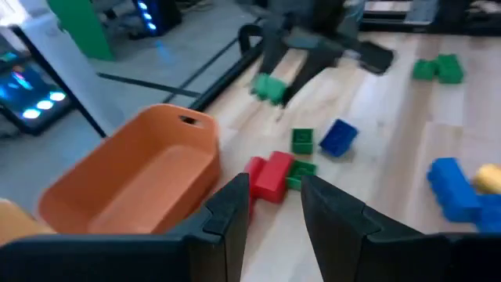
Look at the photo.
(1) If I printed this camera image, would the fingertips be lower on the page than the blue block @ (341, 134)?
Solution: yes
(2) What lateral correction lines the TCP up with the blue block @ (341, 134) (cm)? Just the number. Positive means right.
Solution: +11.4
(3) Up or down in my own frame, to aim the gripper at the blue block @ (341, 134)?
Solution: down
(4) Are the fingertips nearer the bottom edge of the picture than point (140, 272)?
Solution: no
